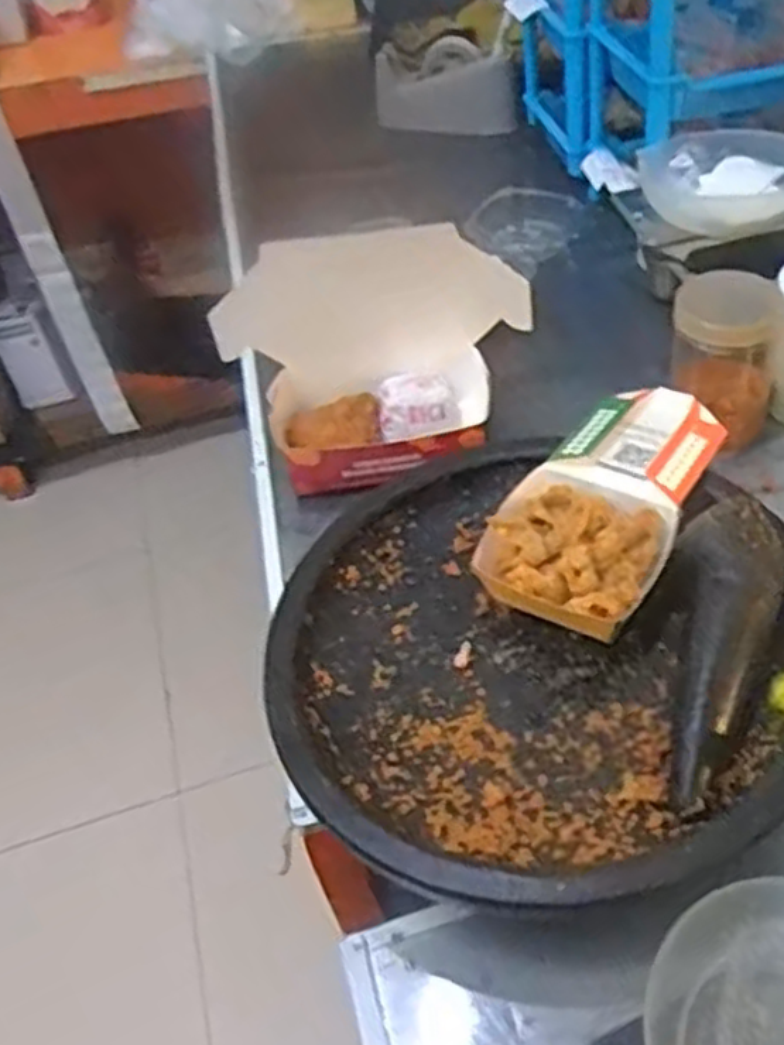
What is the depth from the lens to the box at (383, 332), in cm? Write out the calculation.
Edges: (208, 322), (533, 322)
Real size across the view ≈ 27.2 cm
Size in the image = 533 - 208 = 325 px
Focal length ≈ 950 px
Distance from the camera = focal length * real size / size in the image = 950 * 27.2 / 325 = 79.5 cm
